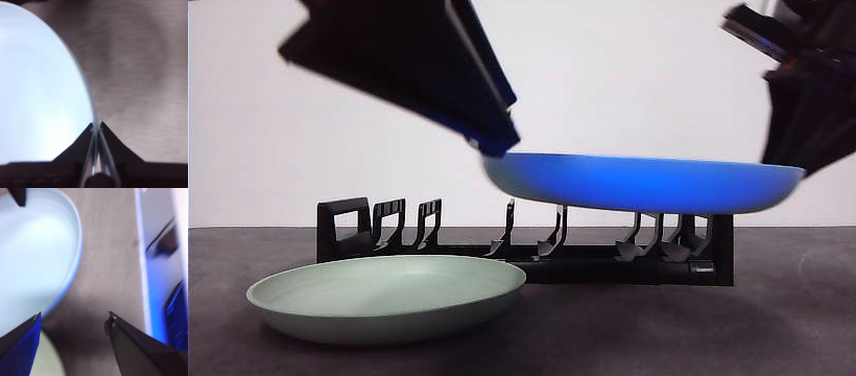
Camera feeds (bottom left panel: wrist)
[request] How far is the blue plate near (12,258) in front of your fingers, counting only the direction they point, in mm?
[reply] 147 mm
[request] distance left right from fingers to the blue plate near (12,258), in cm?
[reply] 9.3 cm to the left
